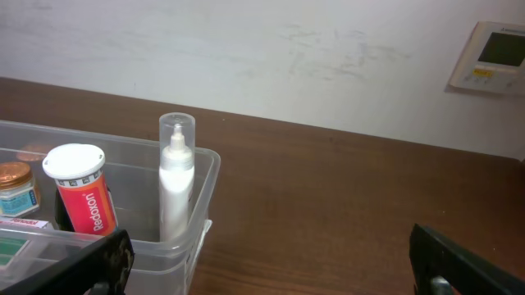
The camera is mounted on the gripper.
1. What lateral correction lines the TCP up with the orange tube seen at 83,206? No need to be exact.
left 0.12 m
2. Could you estimate how far the orange tube seen at 83,206 is from the camera? No need to be exact.
~0.18 m
